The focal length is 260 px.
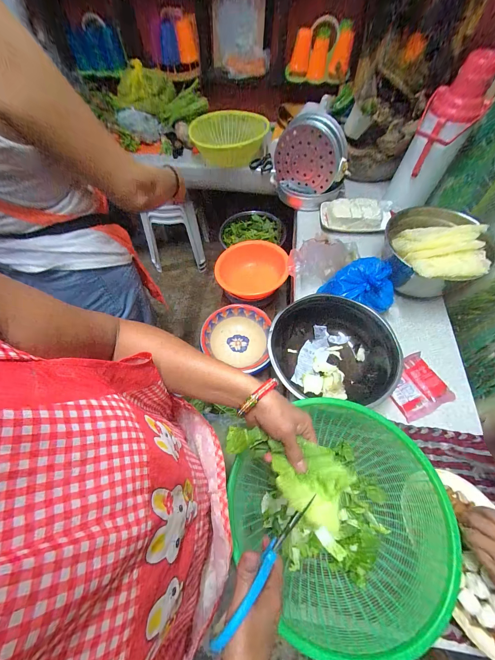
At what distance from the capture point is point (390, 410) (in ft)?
1.954

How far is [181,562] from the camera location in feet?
0.740

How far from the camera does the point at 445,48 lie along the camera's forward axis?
74.8 cm

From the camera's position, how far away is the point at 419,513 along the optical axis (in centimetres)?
44.6

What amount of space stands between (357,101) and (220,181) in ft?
1.984

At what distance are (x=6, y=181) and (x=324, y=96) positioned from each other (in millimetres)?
1213

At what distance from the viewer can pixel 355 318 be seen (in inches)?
25.81

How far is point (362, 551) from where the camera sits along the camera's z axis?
0.444 meters

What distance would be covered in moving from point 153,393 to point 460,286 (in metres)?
0.828

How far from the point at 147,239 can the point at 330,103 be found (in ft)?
3.643

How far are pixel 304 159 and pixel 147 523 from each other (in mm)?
1024

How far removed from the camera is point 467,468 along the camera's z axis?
0.536 metres

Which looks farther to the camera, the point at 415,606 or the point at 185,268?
the point at 185,268

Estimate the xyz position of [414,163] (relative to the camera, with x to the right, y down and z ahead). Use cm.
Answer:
(49.2, -49.2, 83.0)

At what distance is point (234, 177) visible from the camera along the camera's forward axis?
111.7cm

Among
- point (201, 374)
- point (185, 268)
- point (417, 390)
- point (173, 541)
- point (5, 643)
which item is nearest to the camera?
point (5, 643)

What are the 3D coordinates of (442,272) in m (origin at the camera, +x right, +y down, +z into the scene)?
(0.429, -0.123, 0.610)

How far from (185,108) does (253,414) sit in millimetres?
1510

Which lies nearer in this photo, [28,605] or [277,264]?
[28,605]

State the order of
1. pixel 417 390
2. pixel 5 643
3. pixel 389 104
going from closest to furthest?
pixel 5 643, pixel 417 390, pixel 389 104

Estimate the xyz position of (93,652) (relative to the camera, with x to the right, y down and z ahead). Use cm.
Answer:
(-8.7, 18.0, 12.9)

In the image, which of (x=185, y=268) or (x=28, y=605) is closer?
(x=28, y=605)

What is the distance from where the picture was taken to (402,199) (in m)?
0.916
